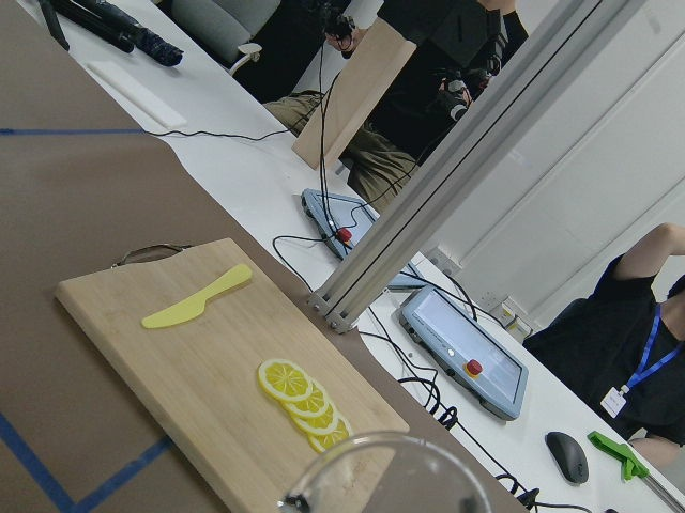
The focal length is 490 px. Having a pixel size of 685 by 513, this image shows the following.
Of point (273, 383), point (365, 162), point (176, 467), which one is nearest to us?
point (176, 467)

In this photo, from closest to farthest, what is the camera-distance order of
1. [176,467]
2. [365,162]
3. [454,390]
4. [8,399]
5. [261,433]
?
[8,399] → [176,467] → [261,433] → [454,390] → [365,162]

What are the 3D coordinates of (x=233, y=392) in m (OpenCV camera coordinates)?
(-0.103, 0.130, 0.465)

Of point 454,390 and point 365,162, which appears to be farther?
point 365,162

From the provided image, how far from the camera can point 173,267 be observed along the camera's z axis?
540mm

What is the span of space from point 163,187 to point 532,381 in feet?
3.05

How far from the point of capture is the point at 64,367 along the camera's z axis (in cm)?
40.6

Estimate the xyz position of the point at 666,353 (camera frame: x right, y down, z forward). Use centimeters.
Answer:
(98.4, 30.1, 150.5)

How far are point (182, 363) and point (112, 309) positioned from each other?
0.265 feet

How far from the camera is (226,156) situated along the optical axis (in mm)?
1079

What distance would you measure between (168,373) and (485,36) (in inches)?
38.45

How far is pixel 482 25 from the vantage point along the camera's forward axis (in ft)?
3.51

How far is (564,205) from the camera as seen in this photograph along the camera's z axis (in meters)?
2.29

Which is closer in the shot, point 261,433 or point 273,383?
point 261,433

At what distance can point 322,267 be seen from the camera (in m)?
0.97

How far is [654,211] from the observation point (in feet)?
7.05

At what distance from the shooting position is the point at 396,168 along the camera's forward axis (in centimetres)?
158.0

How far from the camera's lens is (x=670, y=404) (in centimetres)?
148.5

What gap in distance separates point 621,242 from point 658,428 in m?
0.98

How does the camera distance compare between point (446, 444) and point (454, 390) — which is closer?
point (446, 444)

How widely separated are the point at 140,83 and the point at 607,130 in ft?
6.29

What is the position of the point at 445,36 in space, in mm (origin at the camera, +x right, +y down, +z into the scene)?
(228, -489, 1107)

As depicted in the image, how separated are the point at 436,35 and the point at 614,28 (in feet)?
2.36
